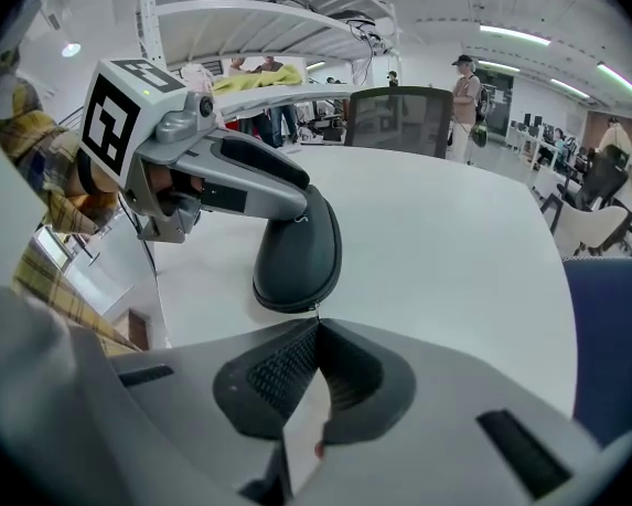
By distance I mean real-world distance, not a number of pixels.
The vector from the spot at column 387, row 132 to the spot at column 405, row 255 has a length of 0.736m.
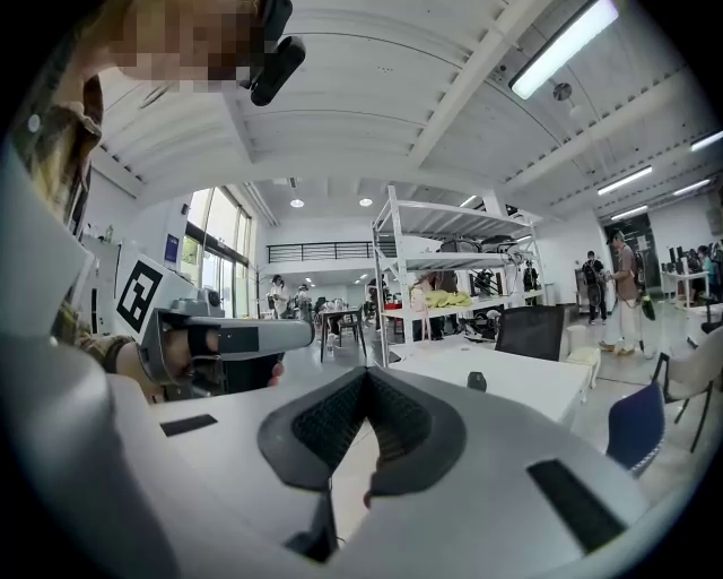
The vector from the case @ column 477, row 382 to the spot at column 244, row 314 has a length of 6.364m.
